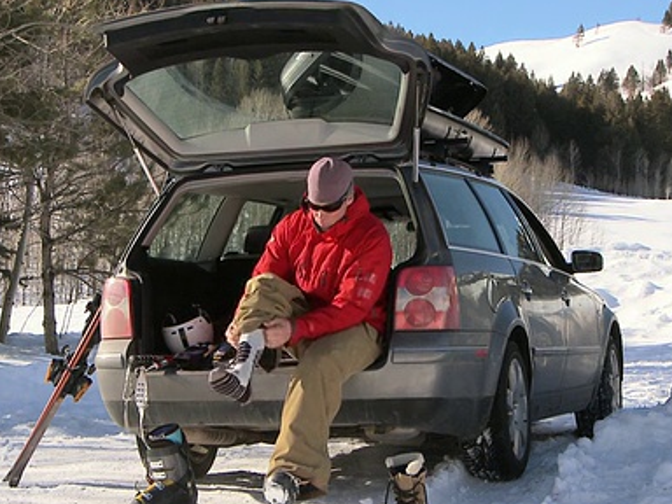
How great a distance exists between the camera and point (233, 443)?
4795mm

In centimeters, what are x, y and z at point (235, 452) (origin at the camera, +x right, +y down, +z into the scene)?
(-64, 128, 615)

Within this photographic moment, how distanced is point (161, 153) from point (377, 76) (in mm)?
1347

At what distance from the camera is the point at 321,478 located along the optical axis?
3852 millimetres

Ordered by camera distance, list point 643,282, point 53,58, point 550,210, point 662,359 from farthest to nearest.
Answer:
1. point 550,210
2. point 643,282
3. point 53,58
4. point 662,359

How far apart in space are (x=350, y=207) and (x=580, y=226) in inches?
1955

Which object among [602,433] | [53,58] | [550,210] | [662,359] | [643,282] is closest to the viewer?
[602,433]

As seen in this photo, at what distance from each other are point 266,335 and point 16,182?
19.6 meters

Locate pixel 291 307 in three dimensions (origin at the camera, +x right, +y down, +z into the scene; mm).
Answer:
(-193, 237, 4163)

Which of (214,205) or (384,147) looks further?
(214,205)

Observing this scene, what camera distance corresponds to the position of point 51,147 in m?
19.3

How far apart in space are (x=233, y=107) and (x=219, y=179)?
384 mm

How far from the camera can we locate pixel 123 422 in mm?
4770

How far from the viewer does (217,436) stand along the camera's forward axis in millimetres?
4709

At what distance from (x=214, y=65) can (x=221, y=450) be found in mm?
2613

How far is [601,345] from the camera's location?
6.89 m

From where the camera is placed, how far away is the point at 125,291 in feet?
15.8

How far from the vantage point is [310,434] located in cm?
386

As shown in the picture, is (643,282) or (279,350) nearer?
(279,350)

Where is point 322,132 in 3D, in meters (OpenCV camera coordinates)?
(-0.07, -0.61, 4.92)

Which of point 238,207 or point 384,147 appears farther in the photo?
point 238,207

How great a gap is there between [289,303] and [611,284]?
2511 cm

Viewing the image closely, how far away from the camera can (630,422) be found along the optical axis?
5423 millimetres
